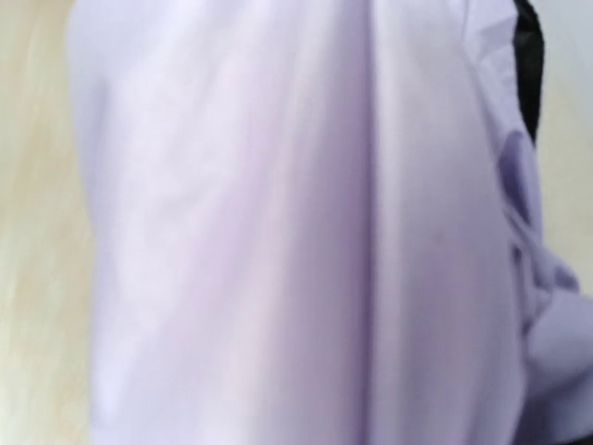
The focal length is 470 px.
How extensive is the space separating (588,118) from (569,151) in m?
0.083

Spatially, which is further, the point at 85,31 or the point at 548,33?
the point at 548,33

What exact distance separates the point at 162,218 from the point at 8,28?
9.88 inches

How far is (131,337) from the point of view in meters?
0.301

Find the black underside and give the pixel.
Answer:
(528,65)

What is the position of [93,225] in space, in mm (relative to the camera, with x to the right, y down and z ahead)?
(-145, 2, 329)

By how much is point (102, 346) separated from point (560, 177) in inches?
18.13

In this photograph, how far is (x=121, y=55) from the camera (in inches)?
14.78

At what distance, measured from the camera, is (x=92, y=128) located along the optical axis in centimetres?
35.7

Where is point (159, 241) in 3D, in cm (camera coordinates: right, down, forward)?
(-9.1, 1.3, 32.0)

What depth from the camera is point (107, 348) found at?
296 mm

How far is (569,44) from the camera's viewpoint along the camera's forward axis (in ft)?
1.732

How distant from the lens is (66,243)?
0.320 metres

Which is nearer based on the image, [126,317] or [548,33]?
[126,317]

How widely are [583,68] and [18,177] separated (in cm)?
62.1

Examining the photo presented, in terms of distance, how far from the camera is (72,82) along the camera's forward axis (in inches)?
14.60

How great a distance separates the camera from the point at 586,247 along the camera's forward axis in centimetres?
43.1

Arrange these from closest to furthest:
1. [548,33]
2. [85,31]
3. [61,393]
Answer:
[61,393], [85,31], [548,33]
